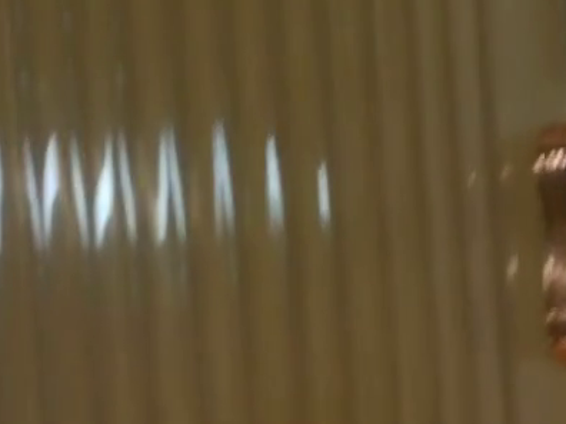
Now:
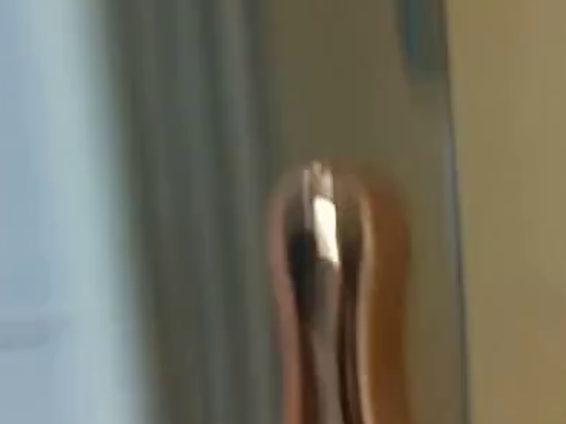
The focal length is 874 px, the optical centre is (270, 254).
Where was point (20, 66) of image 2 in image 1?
out of view
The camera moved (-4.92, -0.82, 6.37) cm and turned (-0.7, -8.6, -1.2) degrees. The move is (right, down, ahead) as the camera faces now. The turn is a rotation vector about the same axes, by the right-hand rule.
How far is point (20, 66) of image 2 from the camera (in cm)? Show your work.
Match in image 1: out of view, so can't triangulate
Depth: about 40.3 cm
